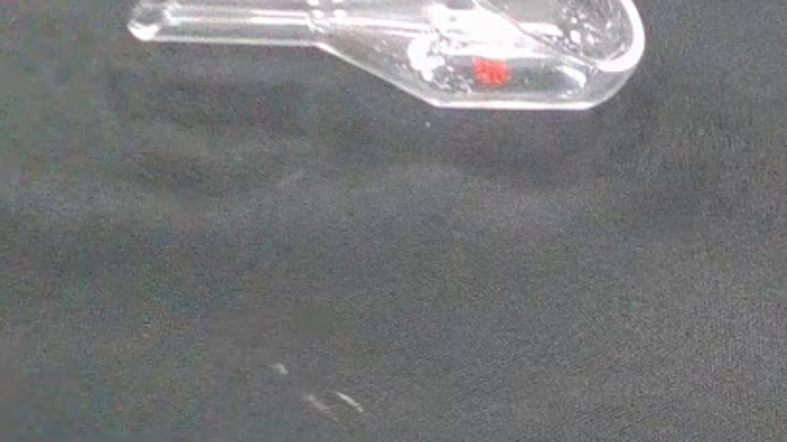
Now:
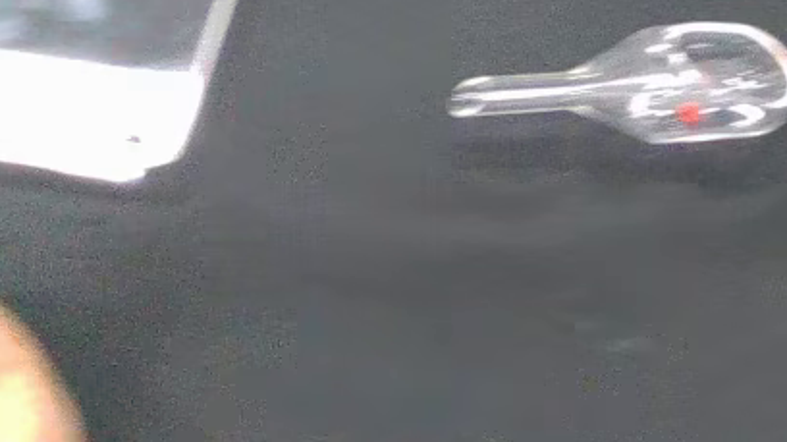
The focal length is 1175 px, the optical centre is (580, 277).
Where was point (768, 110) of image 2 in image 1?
[600, 74]
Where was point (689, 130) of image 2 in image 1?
[487, 92]
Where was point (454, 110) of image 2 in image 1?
[136, 30]
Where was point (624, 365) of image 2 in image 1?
[334, 431]
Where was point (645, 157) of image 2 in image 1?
[421, 125]
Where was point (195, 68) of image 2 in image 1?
out of view
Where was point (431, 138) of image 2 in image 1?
[98, 67]
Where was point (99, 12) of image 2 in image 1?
out of view
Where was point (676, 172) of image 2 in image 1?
[459, 150]
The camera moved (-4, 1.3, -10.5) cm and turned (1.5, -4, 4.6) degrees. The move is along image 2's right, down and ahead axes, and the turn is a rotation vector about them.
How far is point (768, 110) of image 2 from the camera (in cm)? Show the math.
Same point in image 1: (600, 74)
Lens distortion: small
Without the rotation = (600, 74) rotated by (-1.5, 4, -4.6) degrees = (667, 101)
Shift in x = 667 - 768 = -101 px
Pixels from centre = 667 - 580 = 87 px
Depth = (focal length * move right - pixels from centre * move ahead) / shift = (1175 * (-4) - 87 * (-10.5)) / (-101) = (-4700 - (-913.5)) / (-101) = -3786.5 / (-101) = 37.5 cm
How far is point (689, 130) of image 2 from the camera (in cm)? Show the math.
Same point in image 1: (487, 92)
Lens distortion: small
Without the rotation = (487, 92) rotated by (-1.5, 4, -4.6) degrees = (556, 129)
Shift in x = 556 - 689 = -133 px
Pixels from centre = 556 - 580 = -24 px
Depth = (focal length * move right - pixels from centre * move ahead) / shift = (1175 * (-4) - (-24) * (-10.5)) / (-133) = (-4700 - 252) / (-133) = -4952 / (-133) = 37.2 cm
